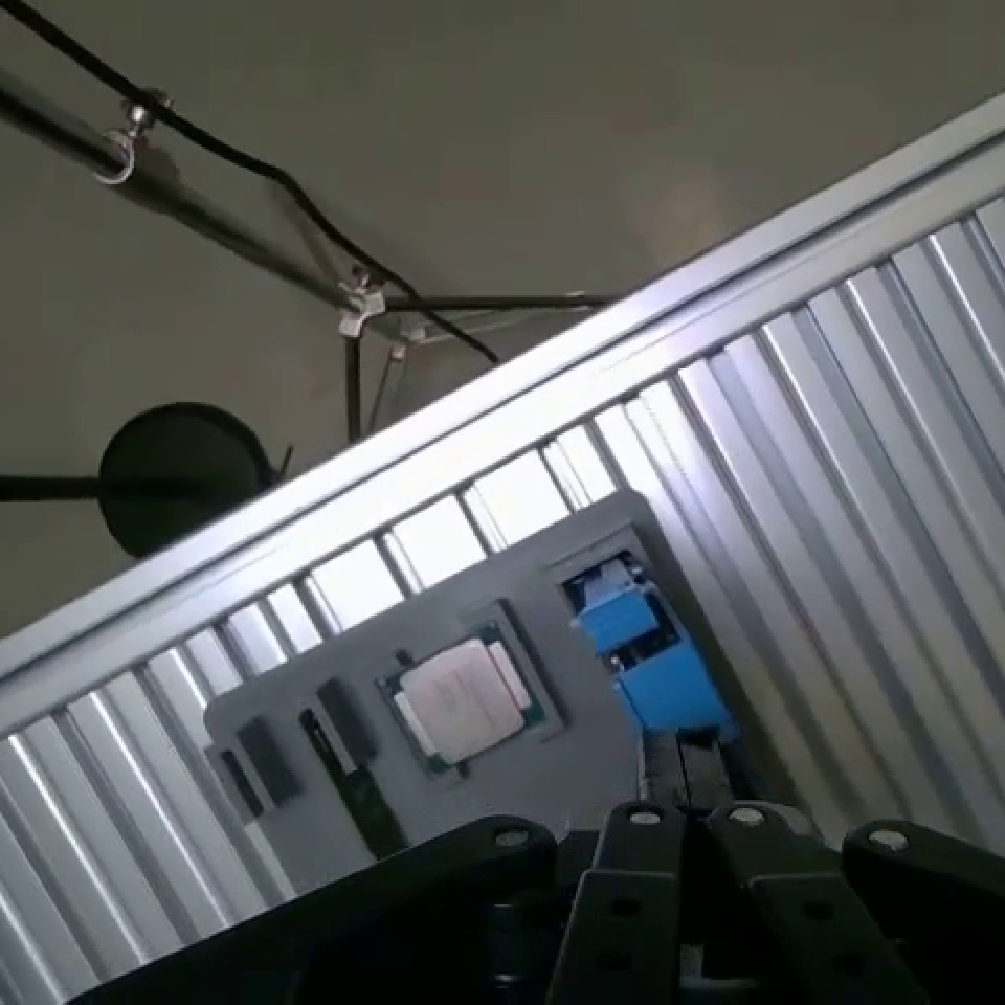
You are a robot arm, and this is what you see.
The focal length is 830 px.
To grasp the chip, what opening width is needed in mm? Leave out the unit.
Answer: 50
